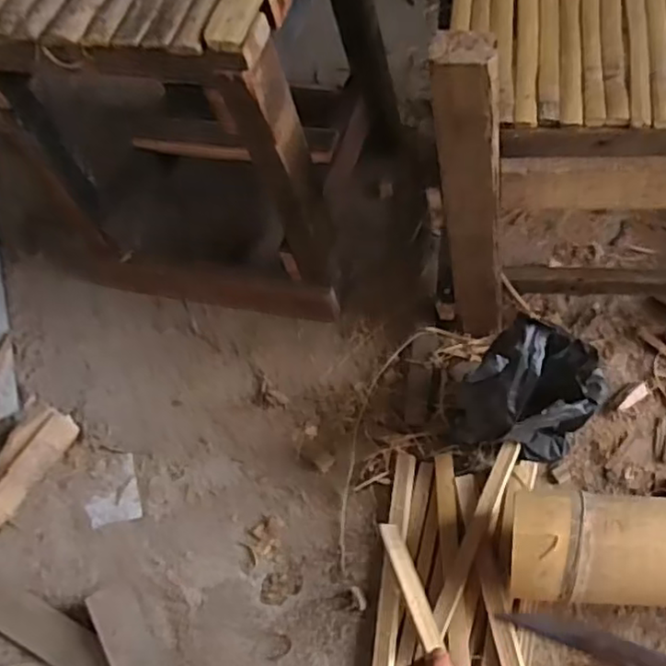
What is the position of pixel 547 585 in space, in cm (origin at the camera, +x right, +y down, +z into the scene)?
(21.4, 25.3, 59.8)

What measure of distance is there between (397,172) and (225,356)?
40.7 centimetres

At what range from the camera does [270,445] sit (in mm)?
907

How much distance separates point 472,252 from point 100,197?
0.591m

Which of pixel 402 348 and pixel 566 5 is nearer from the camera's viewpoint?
pixel 566 5

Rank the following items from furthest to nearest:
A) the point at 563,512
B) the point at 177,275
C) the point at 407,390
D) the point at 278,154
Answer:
1. the point at 177,275
2. the point at 407,390
3. the point at 278,154
4. the point at 563,512

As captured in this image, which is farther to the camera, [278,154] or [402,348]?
[402,348]

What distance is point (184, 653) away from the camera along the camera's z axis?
771 millimetres

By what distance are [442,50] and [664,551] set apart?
50.0cm

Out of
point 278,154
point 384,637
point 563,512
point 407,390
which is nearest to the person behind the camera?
point 563,512

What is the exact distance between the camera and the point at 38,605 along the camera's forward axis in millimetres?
840

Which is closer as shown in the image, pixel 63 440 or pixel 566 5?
pixel 566 5

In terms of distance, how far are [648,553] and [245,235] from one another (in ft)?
2.503

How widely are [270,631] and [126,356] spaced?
0.468m

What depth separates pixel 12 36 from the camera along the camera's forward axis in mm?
799

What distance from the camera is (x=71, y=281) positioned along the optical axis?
1142 mm

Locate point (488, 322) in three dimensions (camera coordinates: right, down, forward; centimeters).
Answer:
(21.3, -1.1, 87.3)

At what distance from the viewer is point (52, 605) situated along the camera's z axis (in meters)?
0.836

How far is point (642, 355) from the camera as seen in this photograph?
843 millimetres

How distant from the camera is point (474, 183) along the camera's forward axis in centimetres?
68.9

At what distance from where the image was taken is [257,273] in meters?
1.078

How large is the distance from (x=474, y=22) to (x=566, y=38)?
10.3 cm

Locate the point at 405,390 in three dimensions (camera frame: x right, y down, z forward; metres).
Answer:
(0.102, 0.081, 0.888)
